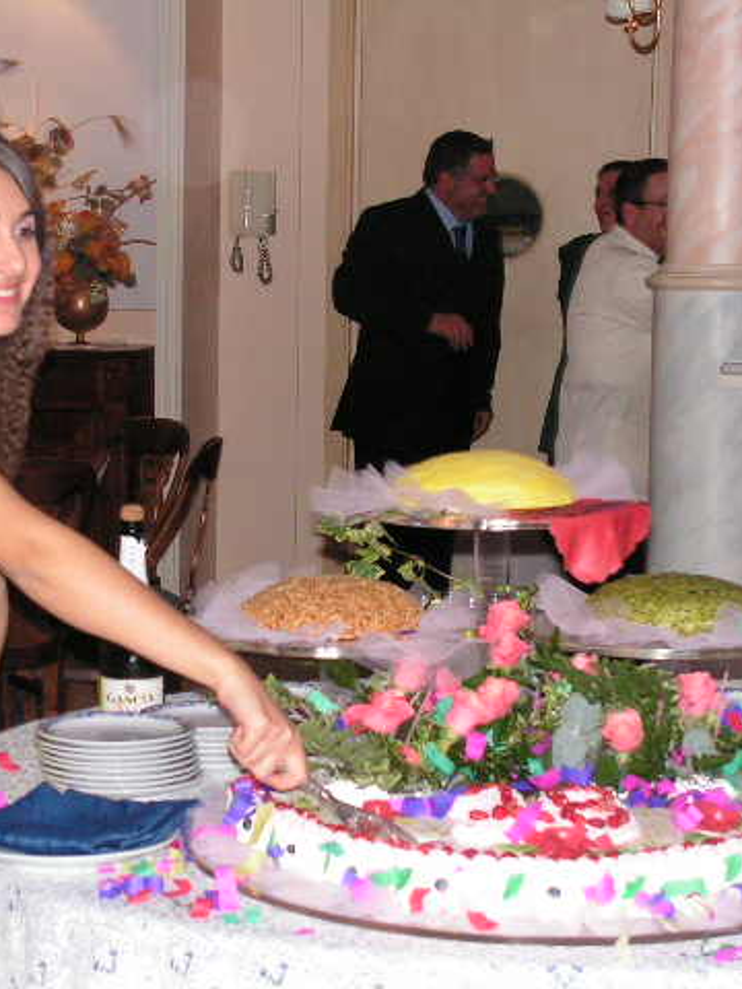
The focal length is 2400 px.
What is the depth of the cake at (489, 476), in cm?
297.0
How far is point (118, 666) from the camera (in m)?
3.186
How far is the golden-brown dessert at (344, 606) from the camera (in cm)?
295.0
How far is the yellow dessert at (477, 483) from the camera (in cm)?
297.0
